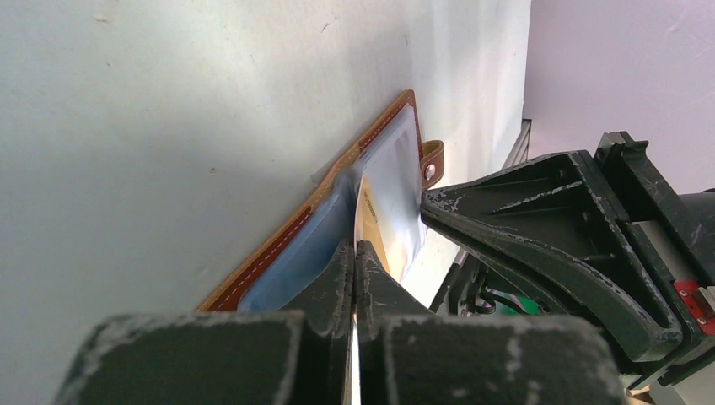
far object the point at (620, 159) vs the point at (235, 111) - The point at (620, 159)
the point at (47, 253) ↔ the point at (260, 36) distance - 7.9 centimeters
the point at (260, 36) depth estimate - 11.0 centimeters
